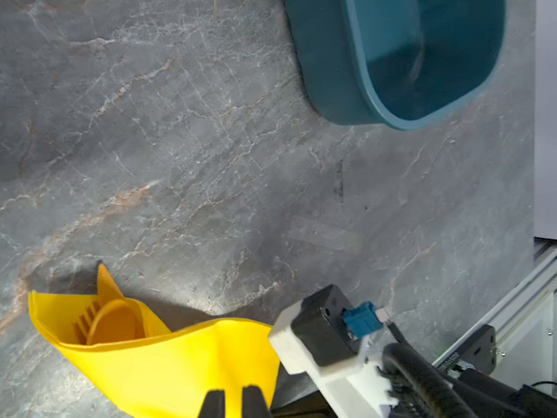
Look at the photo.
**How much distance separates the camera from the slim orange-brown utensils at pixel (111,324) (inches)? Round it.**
7 in

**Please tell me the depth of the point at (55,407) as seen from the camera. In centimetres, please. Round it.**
16 cm

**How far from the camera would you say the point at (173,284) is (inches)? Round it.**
8 in

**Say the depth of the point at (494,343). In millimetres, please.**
475 mm

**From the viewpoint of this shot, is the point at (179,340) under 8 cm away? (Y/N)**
N

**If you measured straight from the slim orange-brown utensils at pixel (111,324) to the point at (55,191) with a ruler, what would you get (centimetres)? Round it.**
8 cm

